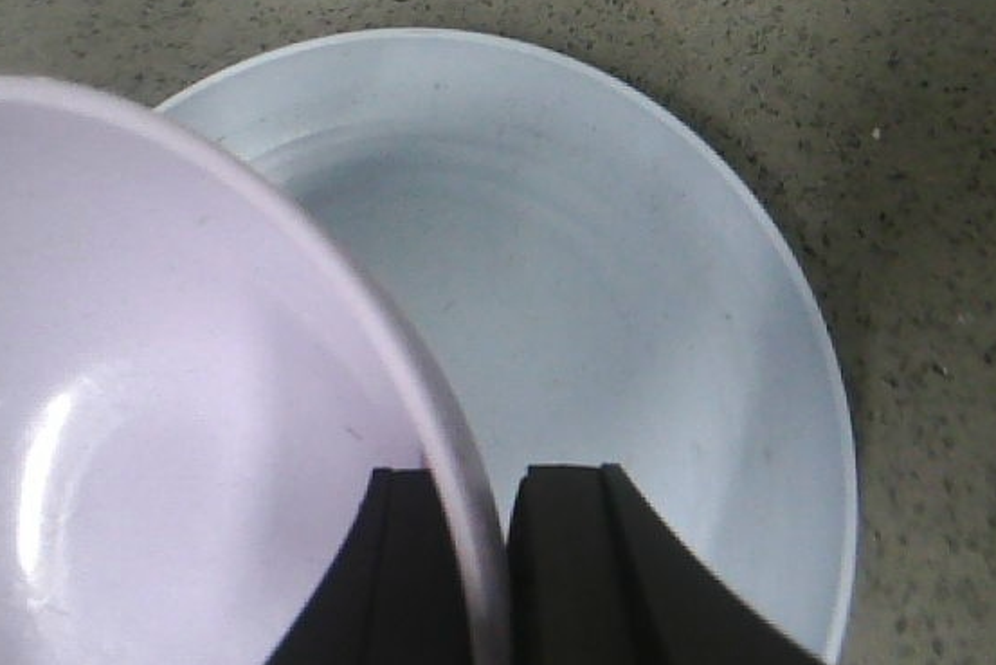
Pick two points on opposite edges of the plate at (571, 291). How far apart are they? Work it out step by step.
Physical size ~ 18.0 cm
Edges: (356, 32), (844, 620)
Apparent size = sqrt((844 - 356)**2 + (620 - 32)**2) = 764 px
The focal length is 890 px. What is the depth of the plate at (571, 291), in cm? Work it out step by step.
Depth = focal length * physical size / apparent size = 890 * 18.0 / 764 = 21.0 cm
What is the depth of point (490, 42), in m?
0.227
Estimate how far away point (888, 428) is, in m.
0.214
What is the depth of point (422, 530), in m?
0.095
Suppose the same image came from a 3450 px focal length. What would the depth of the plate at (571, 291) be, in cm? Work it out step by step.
Depth = focal length * physical size / apparent size = 3450 * 18.0 / 764 = 81.3 cm
